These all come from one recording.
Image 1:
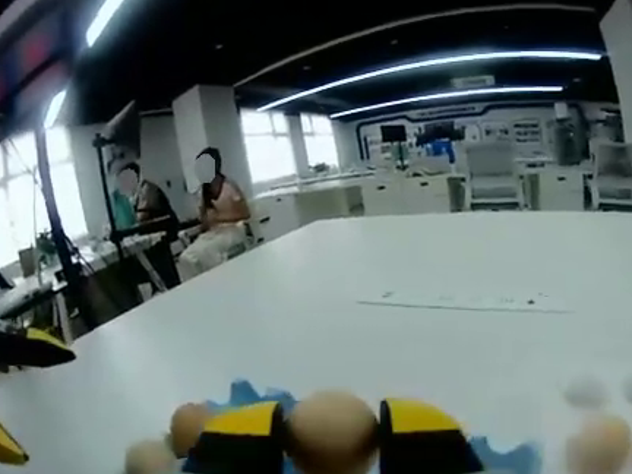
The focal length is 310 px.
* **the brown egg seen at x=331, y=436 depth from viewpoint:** 0.09 m
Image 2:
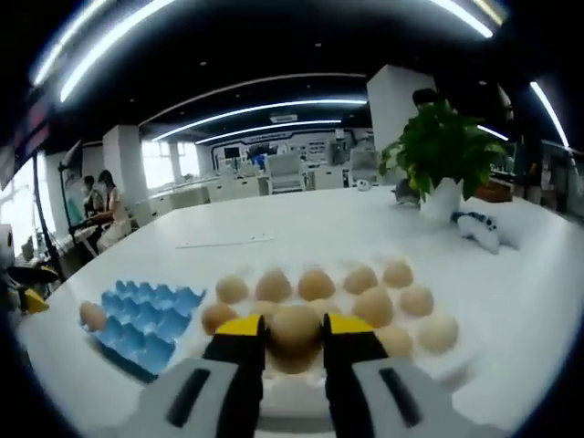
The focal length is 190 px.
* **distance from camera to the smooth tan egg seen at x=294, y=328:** 0.10 m
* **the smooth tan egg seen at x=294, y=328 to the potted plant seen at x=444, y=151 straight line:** 0.47 m
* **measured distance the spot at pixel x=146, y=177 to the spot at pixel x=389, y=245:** 5.51 m
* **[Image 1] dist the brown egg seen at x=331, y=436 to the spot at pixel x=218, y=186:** 2.34 m
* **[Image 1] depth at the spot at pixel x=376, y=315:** 0.37 m
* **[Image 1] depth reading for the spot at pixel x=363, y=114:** 6.02 m
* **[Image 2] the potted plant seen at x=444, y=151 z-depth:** 0.32 m
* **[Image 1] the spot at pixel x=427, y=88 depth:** 5.44 m
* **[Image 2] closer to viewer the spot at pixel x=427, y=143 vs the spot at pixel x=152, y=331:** The spot at pixel x=152, y=331
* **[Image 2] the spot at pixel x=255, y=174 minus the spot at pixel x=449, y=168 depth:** 2.28 m
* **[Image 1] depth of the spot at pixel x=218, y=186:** 2.25 m
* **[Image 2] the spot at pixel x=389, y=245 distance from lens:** 0.35 m
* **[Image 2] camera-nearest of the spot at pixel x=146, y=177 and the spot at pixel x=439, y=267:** The spot at pixel x=439, y=267
